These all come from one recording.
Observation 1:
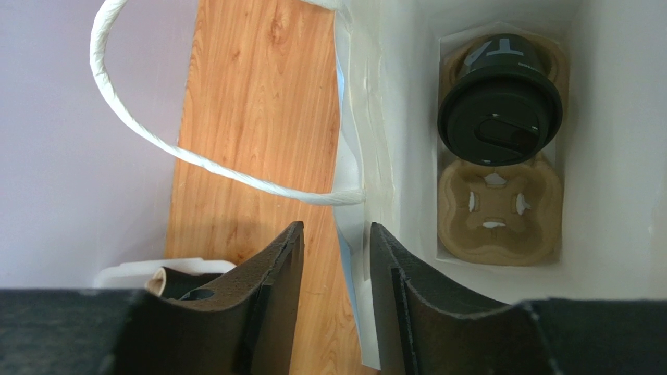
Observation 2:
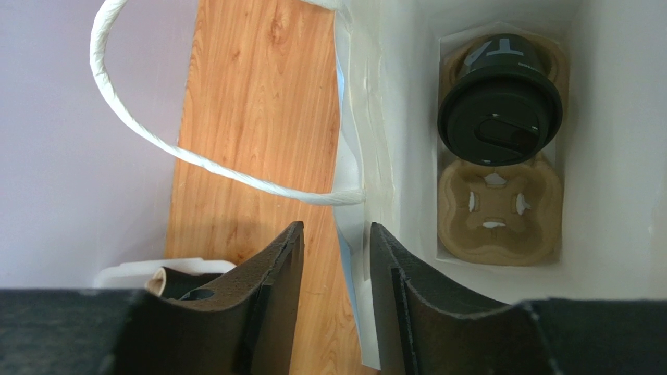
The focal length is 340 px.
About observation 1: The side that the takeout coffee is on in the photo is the right.
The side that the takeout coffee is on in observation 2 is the right.
